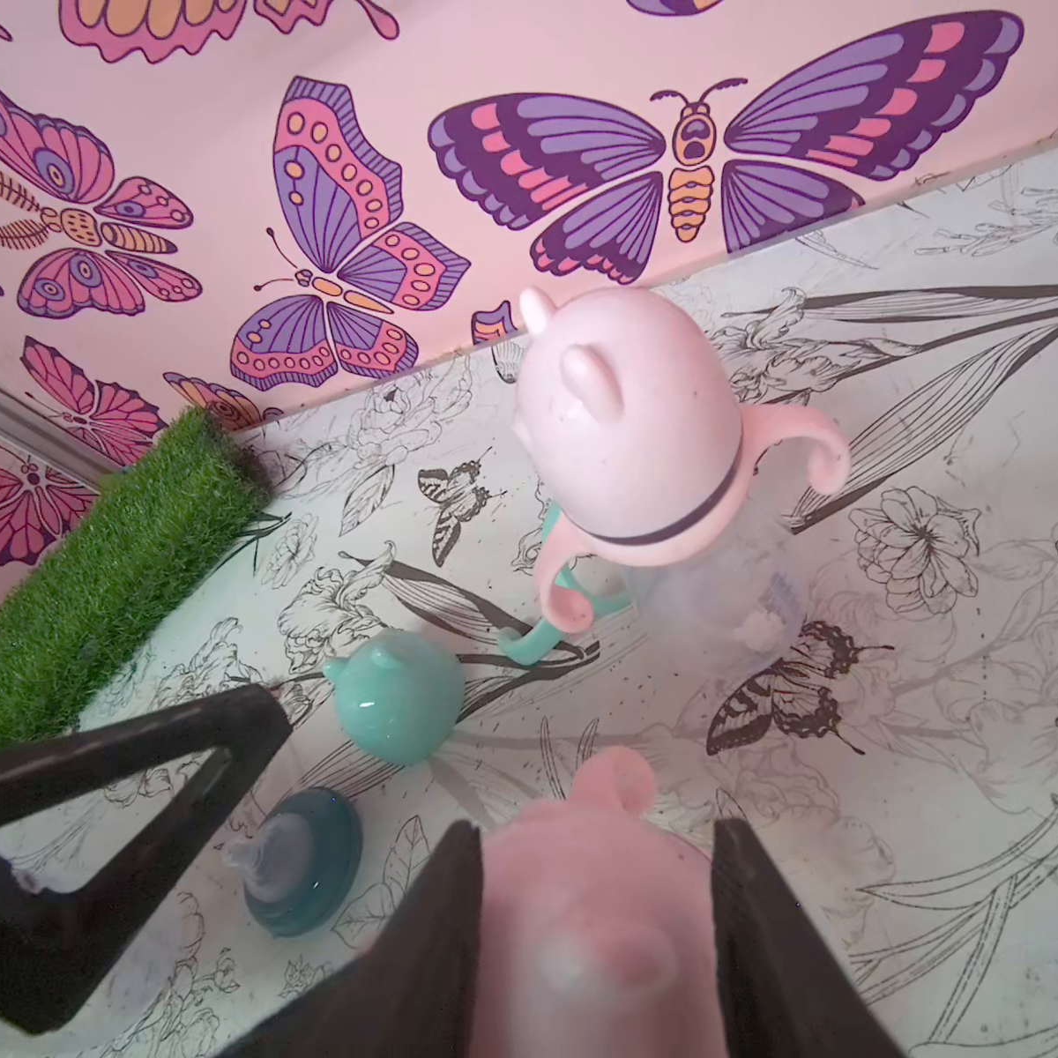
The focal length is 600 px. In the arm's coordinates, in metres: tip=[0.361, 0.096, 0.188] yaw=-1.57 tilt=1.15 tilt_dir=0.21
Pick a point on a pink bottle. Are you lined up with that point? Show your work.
Pink bottle: pixel (597, 960)
Where the gripper would land if lowered vertically: (644, 875)
Gap right in the image: about -0.001 m
Gap up in the image: about -0.013 m
Image right, in the arm's axes = (cos(yaw), sin(yaw)) = (cos(-1.57), sin(-1.57)) = (0.001, -1.000)
Image up, in the arm's axes = (-sin(yaw), cos(yaw)) = (1.000, 0.001)
Move = gap right * image right + gap up * image up = -0.001 * (0.001, -1.000) + (-0.013) * (1.000, 0.001) = (-0.013, 0.001) m
New position = tip + move = (0.361, 0.096) + (-0.013, 0.001) = (0.348, 0.097) m
Length of the move = sqrt((-0.013)^2 + 0.001^2) = 0.013 m
Lined up (within 0.02 m)? 0.013 < 0.02, so yes
